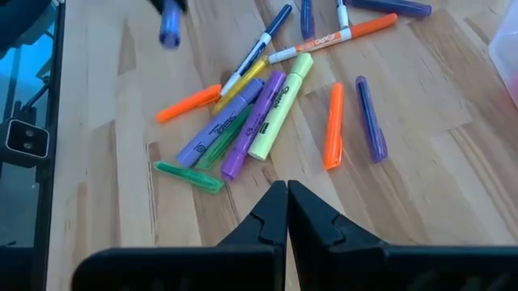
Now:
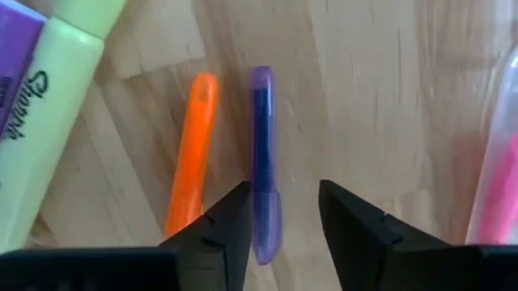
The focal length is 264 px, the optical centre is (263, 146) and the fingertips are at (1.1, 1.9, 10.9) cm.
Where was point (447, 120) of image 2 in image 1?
[469, 82]
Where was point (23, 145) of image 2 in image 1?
[278, 109]
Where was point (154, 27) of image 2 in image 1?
[317, 76]
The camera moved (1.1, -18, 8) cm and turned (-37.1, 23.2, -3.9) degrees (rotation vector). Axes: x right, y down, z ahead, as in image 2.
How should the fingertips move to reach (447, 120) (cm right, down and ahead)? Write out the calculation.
Match in image 1: (469, 82)
Lens distortion: small
Corrected for the turn = (469, 82) rotated by (37.1, -23.2, 3.9) degrees = (387, -105)
Parallax in y = -105 − 120 = -225 px
Pixels from centre = -105 − 146 = -251 px
Depth = (focal length × move down − pixels from centre × move ahead) / parallax = (264 × (-18) − (-251) × 8) / (-225) = (-4752 − (-2008)) / (-225) = -2744 / (-225) = 12.2 cm
Right of the camera = (x − centre x) × depth / focal length = (447 − 263) × 12.2 / 264 = 8.5 cm
Down from the camera = (y − centre y) × depth / focal length = (120 − 146) × 12.2 / 264 = -1.2 cm
From the fingertips = (right, down, depth) − fingertips = (8.5, -1.2, 12.2) − (1.1, 1.9, 10.9) = (7.4, -3.1, 1.3) cm
Between the fingers? no
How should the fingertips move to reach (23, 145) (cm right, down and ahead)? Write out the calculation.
Match in image 1: (278, 109)
Lens distortion: small
Corrected for the turn = (278, 109) rotated by (37.1, -23.2, 3.9) degrees = (157, -138)
Parallax in y = -138 − 145 = -283 px
Pixels from centre = -138 − 146 = -284 px
Depth = (focal length × move down − pixels from centre × move ahead) / parallax = (264 × (-18) − (-284) × 8) / (-283) = (-4752 − (-2272)) / (-283) = -2480 / (-283) = 8.8 cm
Right of the camera = (x − centre x) × depth / focal length = (23 − 263) × 8.8 / 264 = -8.0 cm
Down from the camera = (y − centre y) × depth / focal length = (145 − 146) × 8.8 / 264 = 0.0 cm
From the fingertips = (right, down, depth) − fingertips = (-8.0, 0.0, 8.8) − (1.1, 1.9, 10.9) = (-9.1, -1.9, -2.1) cm
Between the fingers? no
